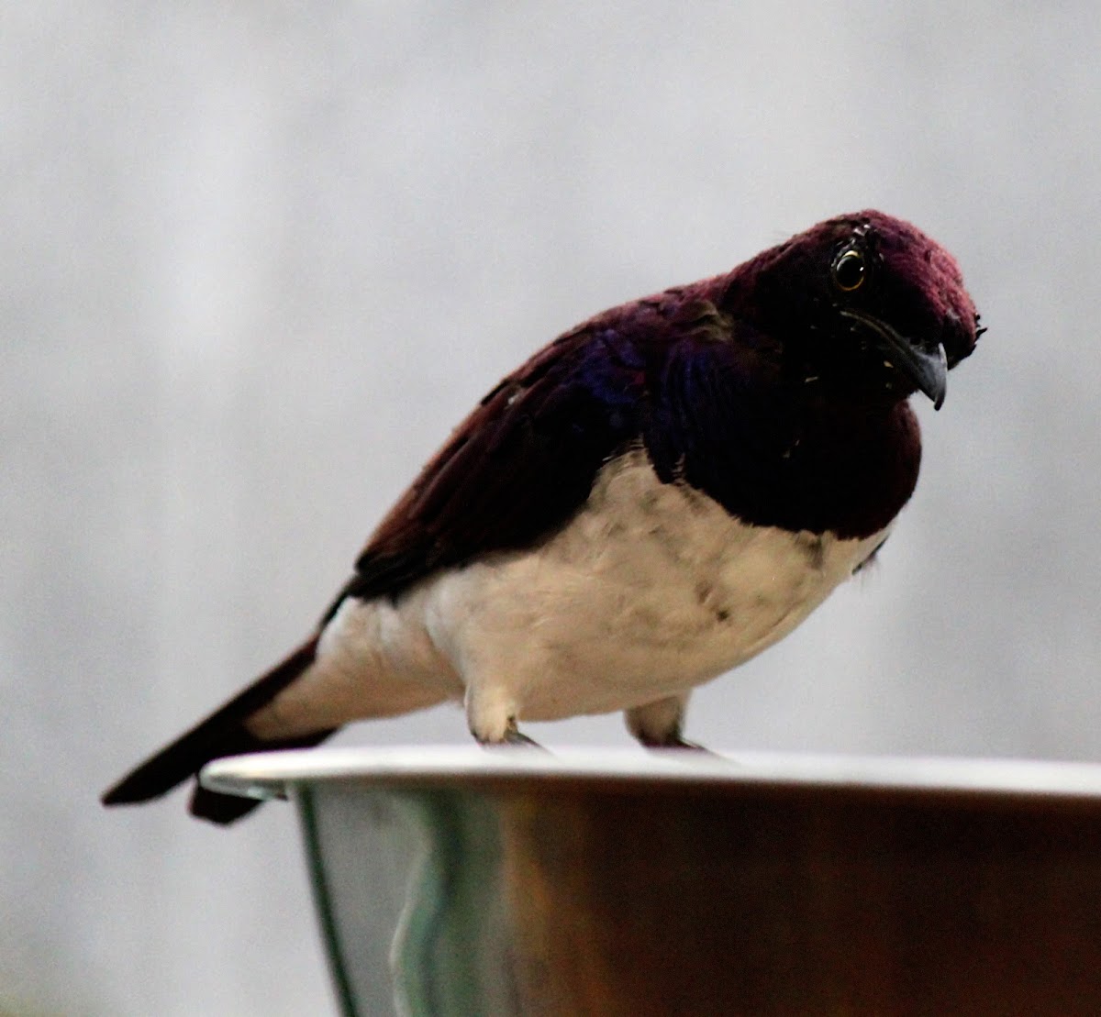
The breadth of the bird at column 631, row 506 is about 55 mm.
